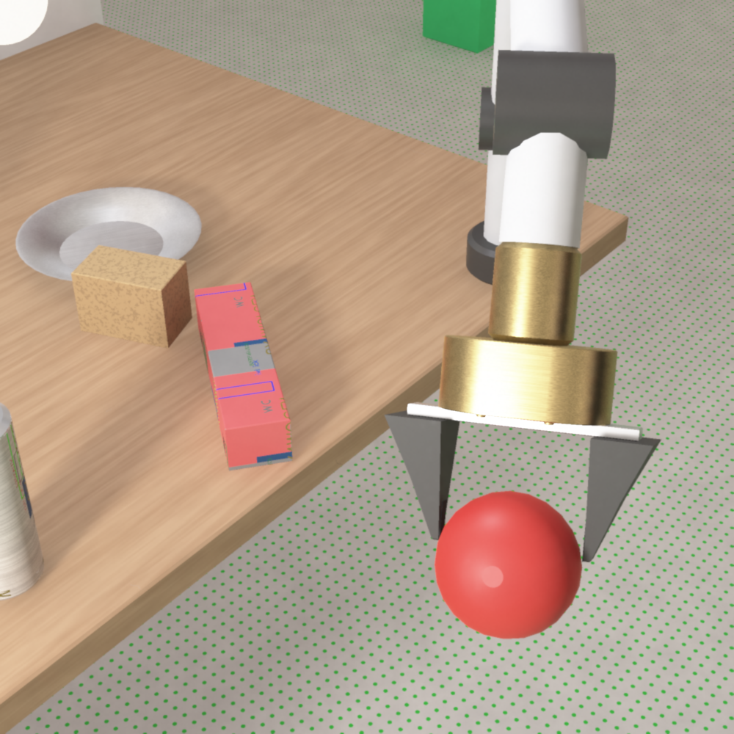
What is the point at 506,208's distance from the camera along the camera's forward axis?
0.63 m

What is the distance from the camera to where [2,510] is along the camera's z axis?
30.73 inches

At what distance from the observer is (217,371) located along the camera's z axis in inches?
37.56

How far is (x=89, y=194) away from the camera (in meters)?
1.21

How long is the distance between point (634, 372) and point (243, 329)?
122.3cm

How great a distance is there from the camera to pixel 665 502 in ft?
6.06

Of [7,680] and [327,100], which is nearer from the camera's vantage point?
[7,680]

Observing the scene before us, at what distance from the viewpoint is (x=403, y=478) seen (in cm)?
189.1

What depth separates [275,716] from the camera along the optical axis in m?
1.55

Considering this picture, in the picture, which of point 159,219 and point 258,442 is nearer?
point 258,442

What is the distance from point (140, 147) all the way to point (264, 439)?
53.0 centimetres

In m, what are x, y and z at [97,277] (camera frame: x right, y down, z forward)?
(-0.218, -0.073, 1.026)

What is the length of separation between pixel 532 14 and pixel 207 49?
2.63 meters

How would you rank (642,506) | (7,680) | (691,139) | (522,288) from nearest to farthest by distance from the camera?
(522,288) → (7,680) → (642,506) → (691,139)

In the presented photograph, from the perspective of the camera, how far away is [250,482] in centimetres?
91.5

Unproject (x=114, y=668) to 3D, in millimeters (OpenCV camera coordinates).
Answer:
(-320, 382, 1610)

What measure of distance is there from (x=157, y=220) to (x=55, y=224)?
94 mm

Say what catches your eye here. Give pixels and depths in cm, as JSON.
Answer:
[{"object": "plate", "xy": [106, 224], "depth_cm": 119.8}]
